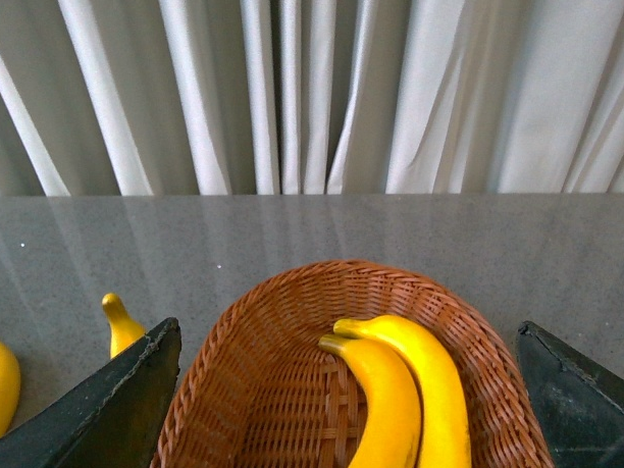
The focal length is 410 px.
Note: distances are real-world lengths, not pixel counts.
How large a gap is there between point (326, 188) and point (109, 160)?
0.37 metres

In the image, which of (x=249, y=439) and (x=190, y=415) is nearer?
(x=190, y=415)

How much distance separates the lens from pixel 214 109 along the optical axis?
615 millimetres

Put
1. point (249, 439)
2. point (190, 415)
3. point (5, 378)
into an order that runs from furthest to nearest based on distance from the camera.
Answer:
point (5, 378)
point (249, 439)
point (190, 415)

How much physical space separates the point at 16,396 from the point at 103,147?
45.5 cm

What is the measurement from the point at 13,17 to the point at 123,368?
0.69m

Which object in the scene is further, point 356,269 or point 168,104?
point 168,104

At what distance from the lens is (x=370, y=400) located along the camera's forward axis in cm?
29.7

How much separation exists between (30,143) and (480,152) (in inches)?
28.13

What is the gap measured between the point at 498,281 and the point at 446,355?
0.667 ft

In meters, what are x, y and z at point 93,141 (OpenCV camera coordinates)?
(-0.367, -0.156, 0.682)

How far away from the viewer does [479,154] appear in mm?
652

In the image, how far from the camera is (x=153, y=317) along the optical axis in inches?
17.34

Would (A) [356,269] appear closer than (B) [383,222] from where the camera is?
Yes

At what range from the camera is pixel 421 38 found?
531mm

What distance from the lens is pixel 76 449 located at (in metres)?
0.06

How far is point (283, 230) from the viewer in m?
0.59

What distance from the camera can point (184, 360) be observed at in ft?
1.28

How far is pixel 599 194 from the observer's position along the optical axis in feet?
2.21

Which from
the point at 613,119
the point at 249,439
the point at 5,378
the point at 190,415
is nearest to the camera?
the point at 190,415

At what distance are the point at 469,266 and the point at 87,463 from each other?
50.1 centimetres

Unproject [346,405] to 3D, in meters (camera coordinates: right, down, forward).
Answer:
(0.028, 0.141, 0.329)

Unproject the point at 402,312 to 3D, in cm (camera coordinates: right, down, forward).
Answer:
(8.7, 7.6, 38.9)
